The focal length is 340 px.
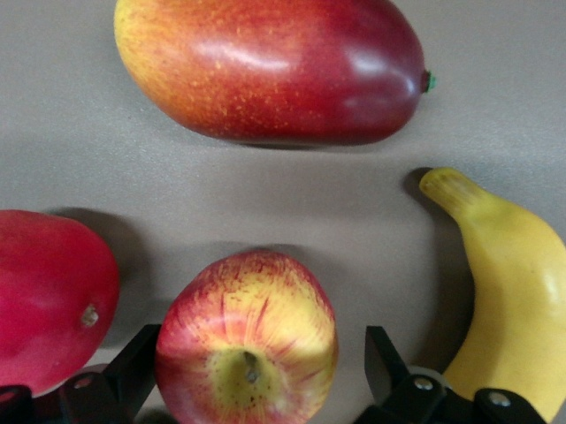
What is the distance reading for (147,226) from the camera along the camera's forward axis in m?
0.176

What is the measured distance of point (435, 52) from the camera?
0.163 metres

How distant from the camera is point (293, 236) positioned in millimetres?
177

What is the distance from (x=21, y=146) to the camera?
0.171 meters

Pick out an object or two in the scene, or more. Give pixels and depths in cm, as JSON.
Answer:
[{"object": "bright red fruit", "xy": [48, 300], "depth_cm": 12.1}]

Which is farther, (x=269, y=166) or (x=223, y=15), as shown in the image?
(x=269, y=166)

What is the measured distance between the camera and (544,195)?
0.568 feet

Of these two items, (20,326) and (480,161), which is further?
(480,161)

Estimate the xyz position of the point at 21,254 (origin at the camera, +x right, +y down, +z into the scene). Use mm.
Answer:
(-95, 14, 122)

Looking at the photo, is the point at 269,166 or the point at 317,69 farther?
the point at 269,166

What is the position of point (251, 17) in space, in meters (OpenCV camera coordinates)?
(-0.011, -0.063, 0.109)

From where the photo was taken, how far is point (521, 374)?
0.474 ft

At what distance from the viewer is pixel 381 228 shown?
0.176 m

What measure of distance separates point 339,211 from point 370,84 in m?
0.073

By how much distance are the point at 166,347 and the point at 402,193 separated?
0.420 ft

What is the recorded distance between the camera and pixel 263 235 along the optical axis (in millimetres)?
177

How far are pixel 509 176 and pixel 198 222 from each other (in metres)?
0.160

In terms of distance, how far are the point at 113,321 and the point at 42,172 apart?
8.6 centimetres
